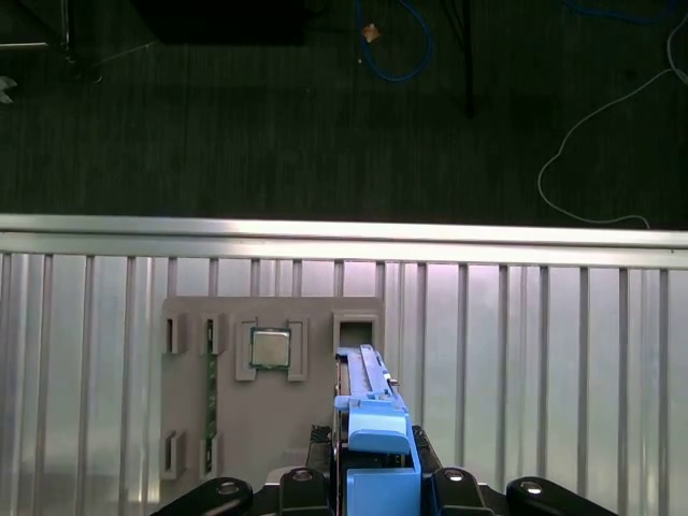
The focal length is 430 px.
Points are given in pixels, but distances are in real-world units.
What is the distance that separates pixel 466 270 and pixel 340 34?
42.51 inches

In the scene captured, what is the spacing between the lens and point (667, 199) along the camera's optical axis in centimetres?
125.3

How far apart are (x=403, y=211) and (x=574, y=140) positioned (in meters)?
0.56

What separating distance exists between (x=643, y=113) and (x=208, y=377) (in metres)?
1.46

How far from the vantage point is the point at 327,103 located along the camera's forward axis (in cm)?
123.4

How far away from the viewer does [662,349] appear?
410mm

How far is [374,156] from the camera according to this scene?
4.040ft

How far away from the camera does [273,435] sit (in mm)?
390

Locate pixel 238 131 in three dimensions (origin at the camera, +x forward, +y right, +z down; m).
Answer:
(1.226, -0.307, -0.379)

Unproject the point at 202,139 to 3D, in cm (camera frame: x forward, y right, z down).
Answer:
(122.4, -40.9, -35.7)

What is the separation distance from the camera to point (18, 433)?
0.40 meters

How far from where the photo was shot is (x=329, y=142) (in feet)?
4.04

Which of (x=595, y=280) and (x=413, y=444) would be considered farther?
(x=595, y=280)

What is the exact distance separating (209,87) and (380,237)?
3.425 ft

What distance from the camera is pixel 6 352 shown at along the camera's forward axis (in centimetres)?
39.8

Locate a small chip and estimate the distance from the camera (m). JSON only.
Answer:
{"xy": [270, 348], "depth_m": 0.382}

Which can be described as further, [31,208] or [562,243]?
[31,208]

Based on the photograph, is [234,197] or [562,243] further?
[234,197]
